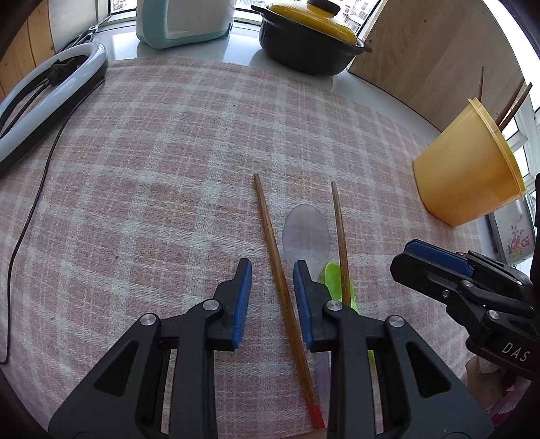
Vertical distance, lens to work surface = 0.129 metres.
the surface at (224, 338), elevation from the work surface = 0.050 metres.
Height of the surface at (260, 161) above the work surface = 0.000 metres.
